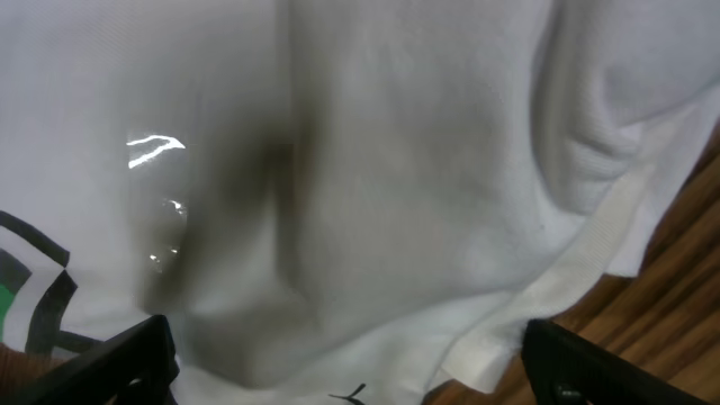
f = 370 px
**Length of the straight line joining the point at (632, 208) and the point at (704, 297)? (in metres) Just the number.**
0.044

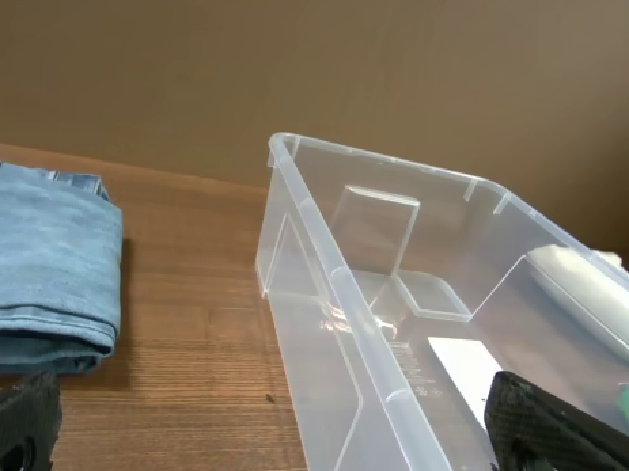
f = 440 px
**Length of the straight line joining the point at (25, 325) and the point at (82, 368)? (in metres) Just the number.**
0.048

